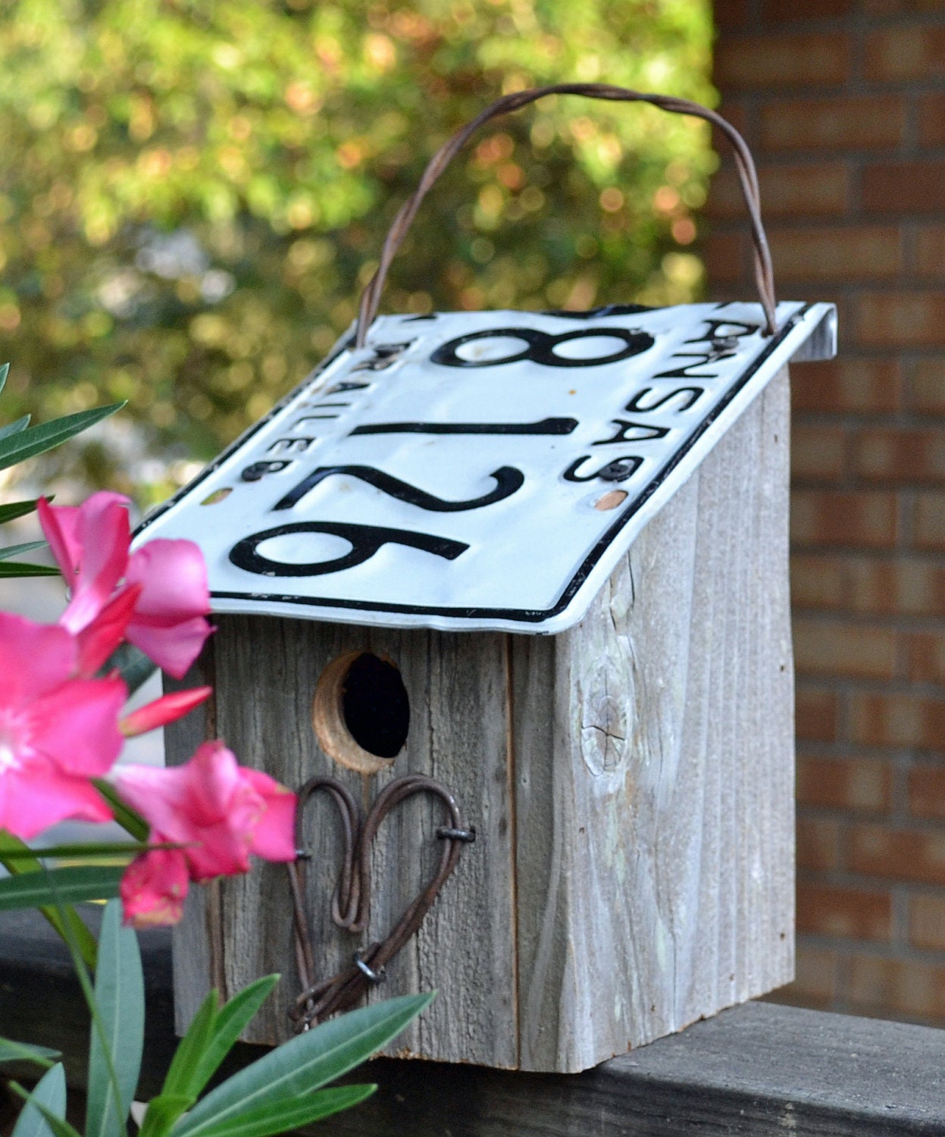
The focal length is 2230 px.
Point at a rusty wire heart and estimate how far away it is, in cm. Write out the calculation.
Position in the image: (359, 893)
Opposite edges: (307, 1029), (405, 775)
Span in the image = √((405 - 307)² + (1029 - 775)²) = 272 px
Real span ≈ 9.6 cm
Distance from the camera = focal length × real span / span in the image = 2230 × 9.6 / 272 = 78.7 cm
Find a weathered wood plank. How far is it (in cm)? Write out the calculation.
Position in the image: (664, 770)
Opposite edges: (602, 1060), (783, 372)
Span in the image = √((783 - 602)² + (1060 - 372)²) = 711 px
Real span ≈ 25.6 cm
Distance from the camera = focal length × real span / span in the image = 2230 × 25.6 / 711 = 80.3 cm
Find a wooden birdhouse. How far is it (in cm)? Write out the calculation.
Position in the image: (510, 671)
Opposite edges: (461, 1060), (585, 84)
Span in the image = √((585 - 461)² + (1060 - 84)²) = 984 px
Real span ≈ 35.0 cm
Distance from the camera = focal length × real span / span in the image = 2230 × 35.0 / 984 = 79.3 cm
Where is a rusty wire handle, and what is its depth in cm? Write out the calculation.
Position in the image: (594, 93)
Opposite edges: (399, 209), (754, 165)
Span in the image = √((754 - 399)² + (209 - 165)²) = 358 px
Real span ≈ 13.7 cm
Distance from the camera = focal length × real span / span in the image = 2230 × 13.7 / 358 = 85.3 cm
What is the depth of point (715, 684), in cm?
82.9
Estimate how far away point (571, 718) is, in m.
0.754
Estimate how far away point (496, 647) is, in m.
0.759
